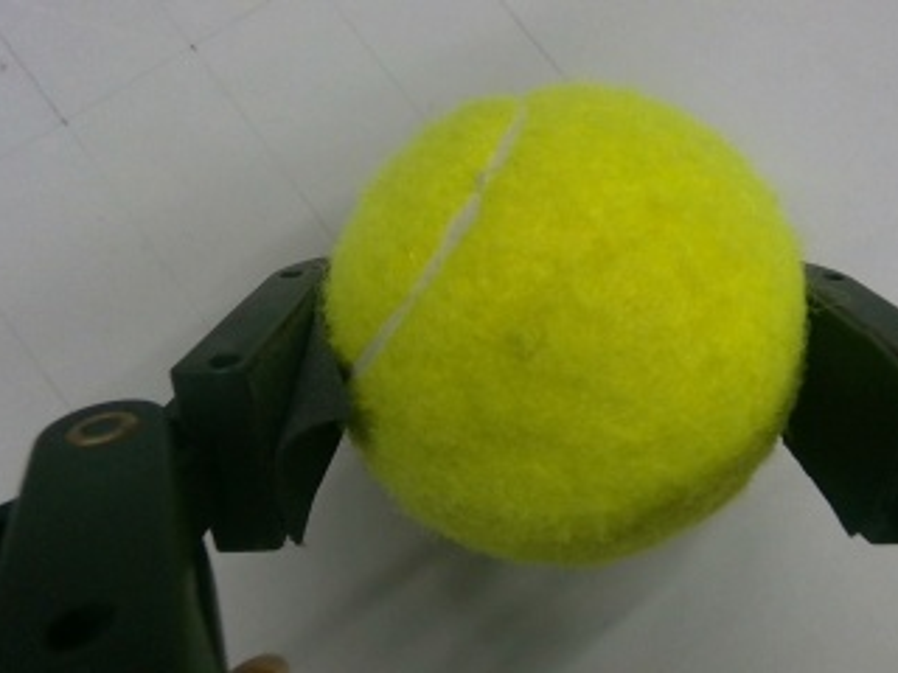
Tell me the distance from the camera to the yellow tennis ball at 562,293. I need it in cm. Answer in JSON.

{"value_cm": 5.7}

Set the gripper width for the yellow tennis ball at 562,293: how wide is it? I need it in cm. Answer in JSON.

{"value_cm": 5.1}

